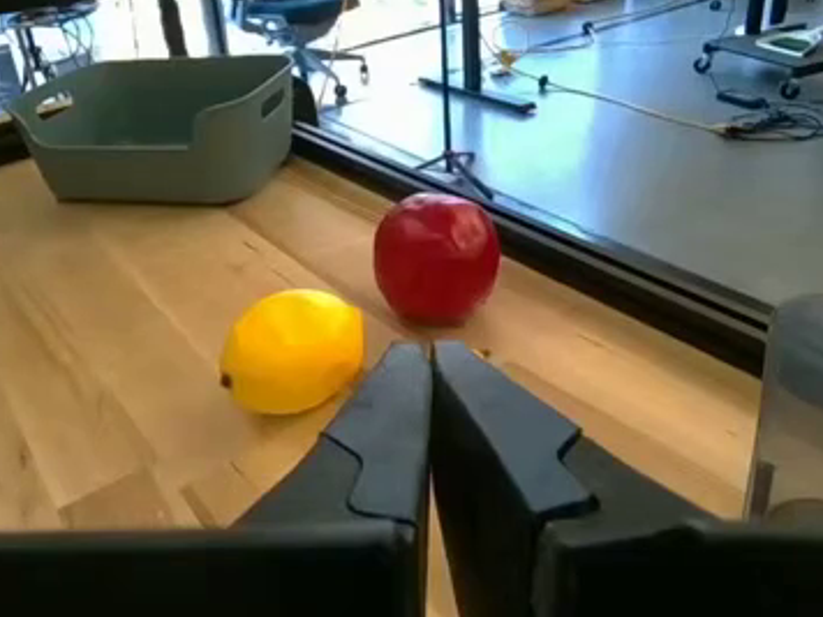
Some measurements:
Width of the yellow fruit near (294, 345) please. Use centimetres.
About 6.0 cm across.
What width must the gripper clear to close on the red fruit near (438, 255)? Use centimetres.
About 6.2 cm across.
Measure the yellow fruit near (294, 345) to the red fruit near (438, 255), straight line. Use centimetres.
Roughly 9.0 cm.
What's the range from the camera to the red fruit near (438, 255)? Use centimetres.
That's 36.7 cm.
